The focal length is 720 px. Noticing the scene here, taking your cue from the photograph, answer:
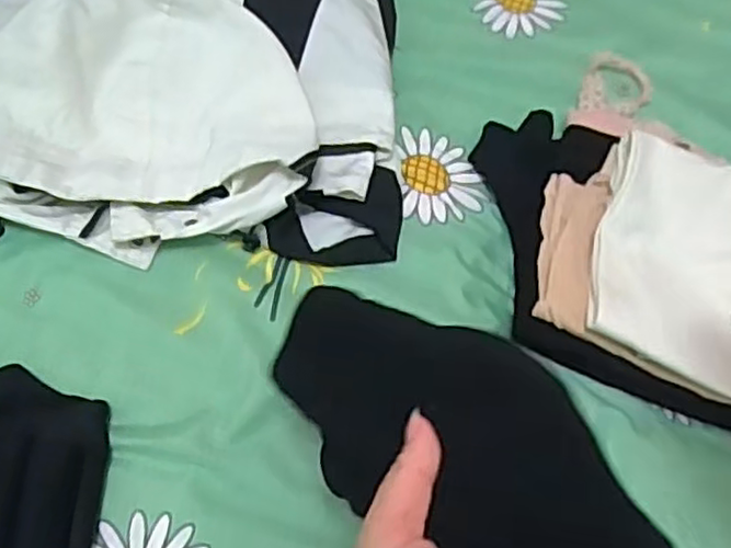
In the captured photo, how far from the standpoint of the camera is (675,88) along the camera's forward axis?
27.19 inches

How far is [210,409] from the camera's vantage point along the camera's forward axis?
0.47 meters

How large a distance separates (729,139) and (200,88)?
435 mm

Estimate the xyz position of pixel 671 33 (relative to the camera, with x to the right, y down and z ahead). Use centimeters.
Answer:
(26.7, -21.9, 72.3)

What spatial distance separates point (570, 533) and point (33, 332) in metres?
0.35

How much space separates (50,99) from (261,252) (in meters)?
0.20

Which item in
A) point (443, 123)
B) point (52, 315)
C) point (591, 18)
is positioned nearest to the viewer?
point (52, 315)

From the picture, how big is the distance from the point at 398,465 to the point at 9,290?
32.4 centimetres

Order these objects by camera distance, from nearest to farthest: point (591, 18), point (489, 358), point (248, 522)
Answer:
point (489, 358) → point (248, 522) → point (591, 18)

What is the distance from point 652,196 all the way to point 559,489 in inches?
11.16

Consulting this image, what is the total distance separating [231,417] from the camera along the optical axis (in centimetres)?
46.5

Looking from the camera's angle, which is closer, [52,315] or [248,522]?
[248,522]

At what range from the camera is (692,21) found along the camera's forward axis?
2.420ft

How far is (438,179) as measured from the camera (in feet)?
1.99

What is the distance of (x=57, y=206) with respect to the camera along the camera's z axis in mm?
516

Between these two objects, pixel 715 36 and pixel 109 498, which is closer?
pixel 109 498

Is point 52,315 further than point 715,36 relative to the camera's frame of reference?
No

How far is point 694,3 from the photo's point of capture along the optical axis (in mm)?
751

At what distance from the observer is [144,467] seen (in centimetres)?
44.3

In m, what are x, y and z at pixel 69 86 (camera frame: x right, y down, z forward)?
(-0.234, -0.150, 0.531)

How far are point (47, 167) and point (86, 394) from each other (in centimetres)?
17.5

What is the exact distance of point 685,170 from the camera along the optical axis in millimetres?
573

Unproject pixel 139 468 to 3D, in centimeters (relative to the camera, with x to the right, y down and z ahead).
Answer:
(-14.4, 12.5, 44.2)
